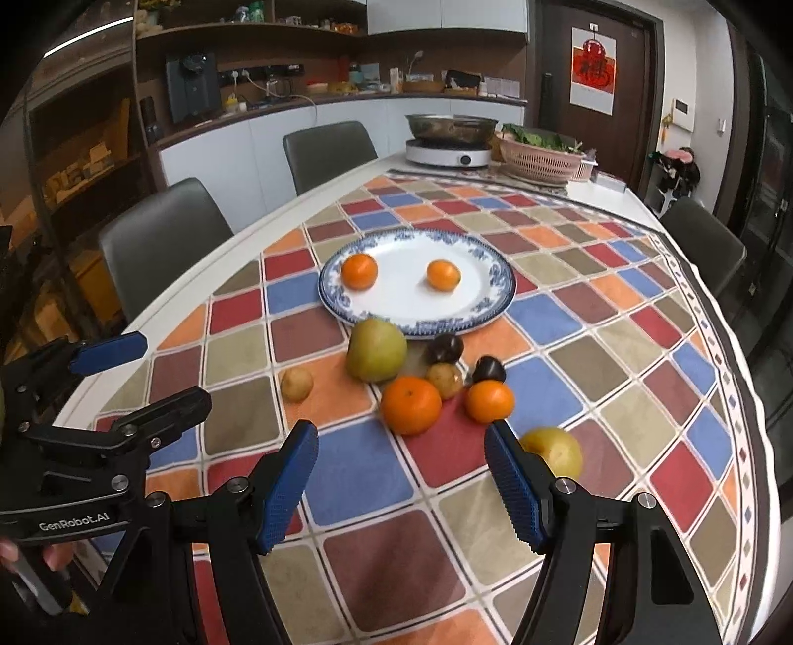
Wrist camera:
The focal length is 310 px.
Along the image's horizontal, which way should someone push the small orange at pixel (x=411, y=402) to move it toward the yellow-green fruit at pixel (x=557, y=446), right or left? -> right
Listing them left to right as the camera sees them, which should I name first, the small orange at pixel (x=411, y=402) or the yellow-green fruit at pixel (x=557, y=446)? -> the small orange
